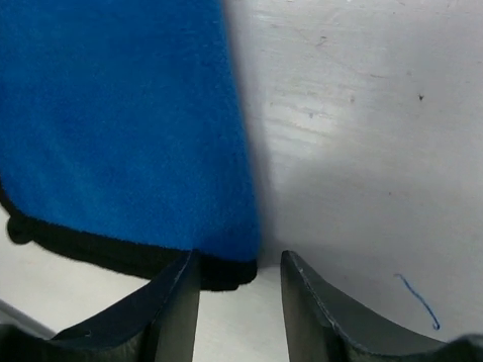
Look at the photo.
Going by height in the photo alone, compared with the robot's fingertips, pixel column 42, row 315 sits lower.
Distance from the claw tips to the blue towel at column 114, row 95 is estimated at 83 mm.
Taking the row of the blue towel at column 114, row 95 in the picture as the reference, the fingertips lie below it.
